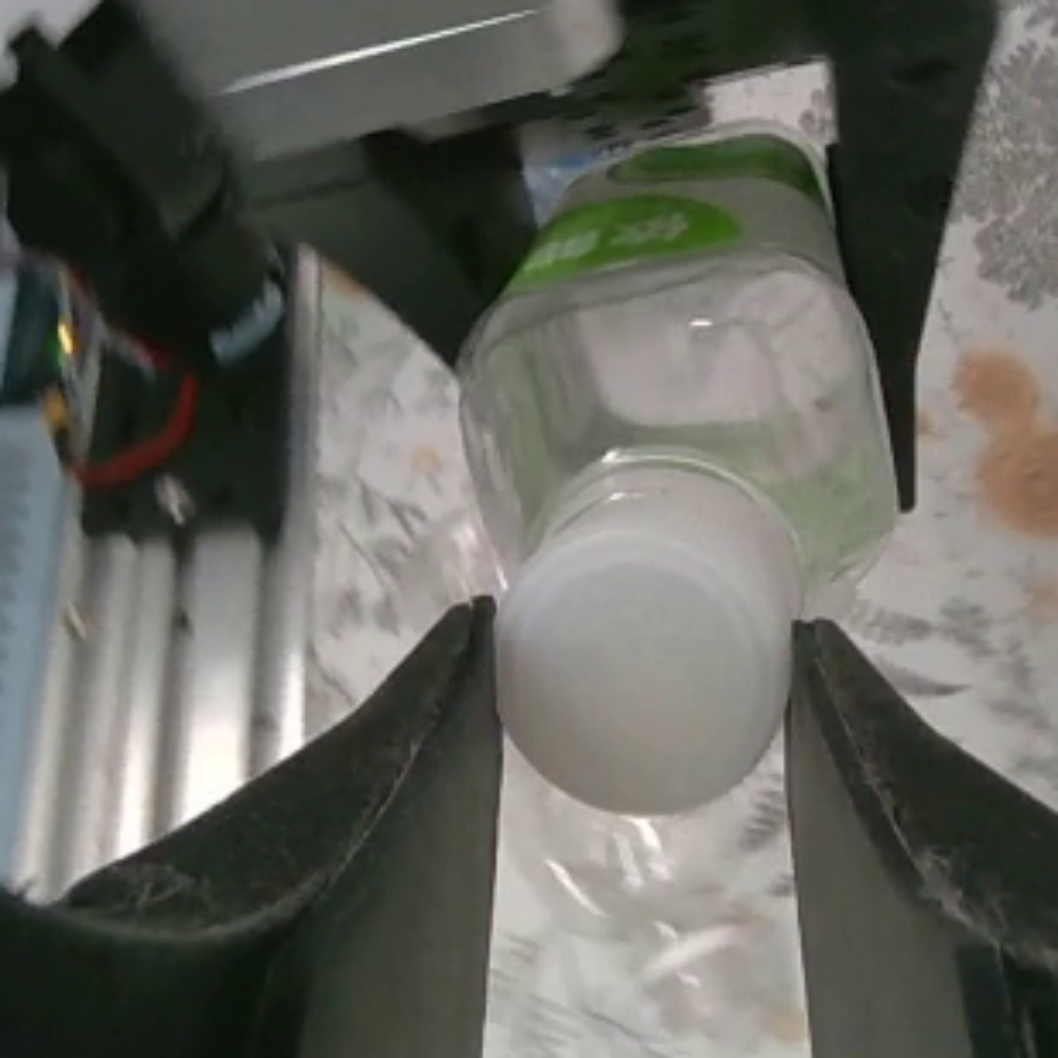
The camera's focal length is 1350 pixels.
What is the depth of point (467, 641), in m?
0.131
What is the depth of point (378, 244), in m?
0.198
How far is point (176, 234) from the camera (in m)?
0.425
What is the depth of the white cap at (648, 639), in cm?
14.8
